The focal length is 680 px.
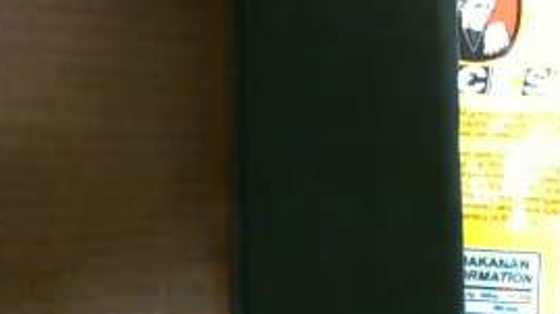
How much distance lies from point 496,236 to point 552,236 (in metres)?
0.013

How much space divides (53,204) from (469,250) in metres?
0.086

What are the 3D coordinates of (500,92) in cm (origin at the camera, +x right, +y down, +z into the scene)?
(4.3, -1.3, 13.2)

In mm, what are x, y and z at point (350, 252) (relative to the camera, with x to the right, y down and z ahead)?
(11, 14, 100)

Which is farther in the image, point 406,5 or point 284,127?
point 284,127

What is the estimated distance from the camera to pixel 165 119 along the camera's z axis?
15.4 centimetres

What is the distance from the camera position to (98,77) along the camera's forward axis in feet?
0.493

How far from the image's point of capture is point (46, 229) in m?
0.143

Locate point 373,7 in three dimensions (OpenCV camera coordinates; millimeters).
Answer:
(13, -21, 97)

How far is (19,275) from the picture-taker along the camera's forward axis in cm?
14.0

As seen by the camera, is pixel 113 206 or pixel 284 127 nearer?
pixel 284 127

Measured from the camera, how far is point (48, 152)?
0.475 feet

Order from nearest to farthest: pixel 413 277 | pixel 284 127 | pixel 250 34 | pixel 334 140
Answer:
pixel 413 277 → pixel 334 140 → pixel 284 127 → pixel 250 34

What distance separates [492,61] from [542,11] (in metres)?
0.015

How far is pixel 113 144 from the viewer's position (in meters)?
0.149

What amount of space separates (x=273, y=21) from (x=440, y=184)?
0.062m

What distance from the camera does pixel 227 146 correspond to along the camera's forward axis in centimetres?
15.8

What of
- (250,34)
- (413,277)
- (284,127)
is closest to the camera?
(413,277)

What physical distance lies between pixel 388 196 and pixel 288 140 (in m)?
0.036

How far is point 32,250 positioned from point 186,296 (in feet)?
0.109

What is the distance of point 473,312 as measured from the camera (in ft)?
0.437

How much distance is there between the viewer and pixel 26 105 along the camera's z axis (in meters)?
0.144

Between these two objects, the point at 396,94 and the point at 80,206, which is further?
the point at 80,206
